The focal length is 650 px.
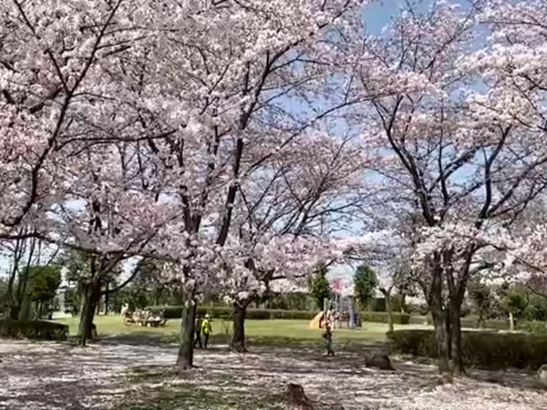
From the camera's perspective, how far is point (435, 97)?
1275 centimetres

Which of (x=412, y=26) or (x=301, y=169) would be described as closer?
(x=412, y=26)

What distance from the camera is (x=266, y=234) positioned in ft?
40.5

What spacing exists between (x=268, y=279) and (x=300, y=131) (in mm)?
2966

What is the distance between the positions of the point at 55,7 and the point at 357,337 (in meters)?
21.0

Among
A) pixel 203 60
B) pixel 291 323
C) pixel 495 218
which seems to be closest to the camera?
pixel 203 60

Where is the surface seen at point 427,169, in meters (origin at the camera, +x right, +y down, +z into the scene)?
(3.15, -0.74, 13.42)

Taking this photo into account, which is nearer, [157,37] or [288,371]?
[157,37]

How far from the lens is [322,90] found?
1264 centimetres

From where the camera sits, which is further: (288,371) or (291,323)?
(291,323)

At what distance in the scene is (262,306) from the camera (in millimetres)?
41560

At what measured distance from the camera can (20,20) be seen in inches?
228

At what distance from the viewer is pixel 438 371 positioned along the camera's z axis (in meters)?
12.5

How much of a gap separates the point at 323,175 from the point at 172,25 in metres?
8.28

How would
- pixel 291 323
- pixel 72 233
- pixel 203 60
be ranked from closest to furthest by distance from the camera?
pixel 72 233, pixel 203 60, pixel 291 323

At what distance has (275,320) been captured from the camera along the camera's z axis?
36.8 meters

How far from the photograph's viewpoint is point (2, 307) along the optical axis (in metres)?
33.1

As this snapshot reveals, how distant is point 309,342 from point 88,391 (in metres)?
14.0

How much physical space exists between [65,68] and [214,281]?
475cm

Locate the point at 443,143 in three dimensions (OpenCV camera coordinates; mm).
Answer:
(3436, -1244, 13225)

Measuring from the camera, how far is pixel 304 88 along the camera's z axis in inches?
509

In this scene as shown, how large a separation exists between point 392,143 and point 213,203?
11.7 ft

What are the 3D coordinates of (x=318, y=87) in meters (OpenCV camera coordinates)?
(0.87, -2.28, 12.64)
